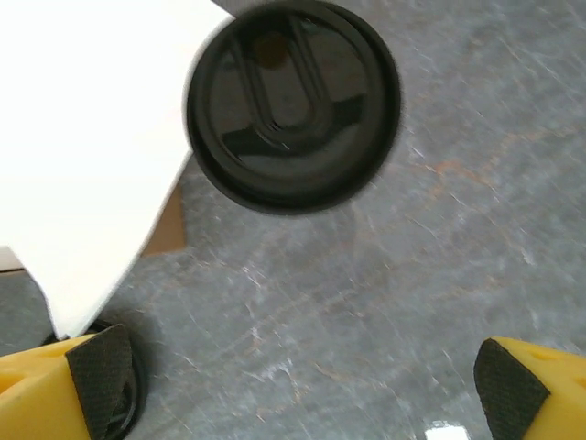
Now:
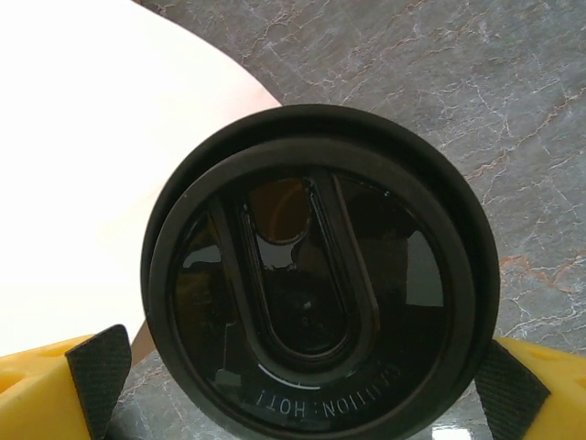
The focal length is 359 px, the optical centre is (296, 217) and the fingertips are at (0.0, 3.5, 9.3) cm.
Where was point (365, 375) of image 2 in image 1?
[323, 132]
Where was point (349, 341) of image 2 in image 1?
[312, 113]
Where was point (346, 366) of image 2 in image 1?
[312, 127]
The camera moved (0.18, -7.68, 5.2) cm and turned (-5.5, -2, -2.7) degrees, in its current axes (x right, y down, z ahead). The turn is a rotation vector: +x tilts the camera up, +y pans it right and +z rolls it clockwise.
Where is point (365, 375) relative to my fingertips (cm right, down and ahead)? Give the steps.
In image 1: (323, 132)
Lens distortion: small
Without the rotation = (323, 132) rotated by (5.5, 2, 2.7) degrees = (342, 96)
Shift in y = 96 - 375 = -279 px
Pixels from centre = 96 - 217 = -121 px
Depth = (focal length · move down - pixels from centre · move ahead) / shift = (359 · (-7.68) - (-121) · 5.2) / (-279) = (-2757.12 - (-629.2)) / (-279) = -2127.92 / (-279) = 7.6 cm
Right of the camera = (x - centre x) · depth / focal length = (365 - 296) · 7.6 / 359 = 1.5 cm
Down from the camera = (y - centre y) · depth / focal length = (375 - 217) · 7.6 / 359 = 3.3 cm
Offset = (right, down, depth) - fingertips = (1.5, 3.3, 7.6) - (0.0, 3.5, 9.3) = (1.5, -0.2, -1.7) cm
Would closing now pinch that exact spot? yes
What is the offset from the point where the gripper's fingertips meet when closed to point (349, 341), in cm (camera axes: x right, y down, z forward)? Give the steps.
In image 1: (312, 113)
Lens distortion: small
Without the rotation = (312, 113) rotated by (5.5, 2, 2.7) degrees = (331, 75)
Shift in y = 75 - 341 = -266 px
Pixels from centre = 75 - 217 = -142 px
Depth = (focal length · move down - pixels from centre · move ahead) / shift = (359 · (-7.68) - (-142) · 5.2) / (-266) = (-2757.12 - (-738.4)) / (-266) = -2018.72 / (-266) = 7.6 cm
Right of the camera = (x - centre x) · depth / focal length = (349 - 296) · 7.6 / 359 = 1.1 cm
Down from the camera = (y - centre y) · depth / focal length = (341 - 217) · 7.6 / 359 = 2.6 cm
Offset = (right, down, depth) - fingertips = (1.1, 2.6, 7.6) - (0.0, 3.5, 9.3) = (1.1, -0.9, -1.7) cm
Would closing now pinch that exact spot? maybe
